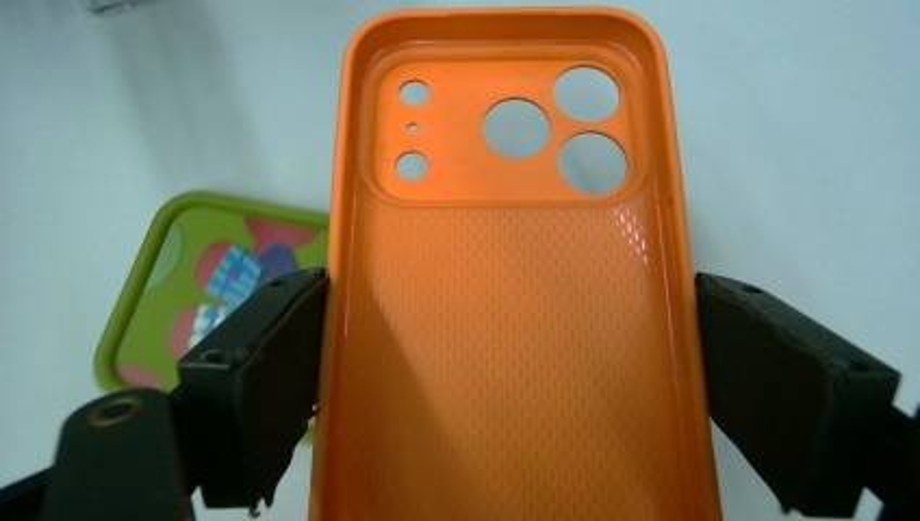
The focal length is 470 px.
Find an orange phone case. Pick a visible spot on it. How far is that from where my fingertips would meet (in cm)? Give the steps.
Where the fingertips would meet: at (497, 288), depth ≈ 11.2 cm
Orange phone case: at (513, 394), depth ≈ 8.6 cm
Forward = object depth - fingertip depth = 8.6 - 11.2 = -2.6 cm
Right of the fingertips ≈ 0.1 cm
Down from the fingertips ≈ 1.8 cm
Straight-line distance = sqrt(forward^2 + right^2 + down^2) = sqrt((-2.6)^2 + 0.1^2 + 1.8^2) = 3.2 cm
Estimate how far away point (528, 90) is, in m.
0.102
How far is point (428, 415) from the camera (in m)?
0.085
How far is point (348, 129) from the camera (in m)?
0.095
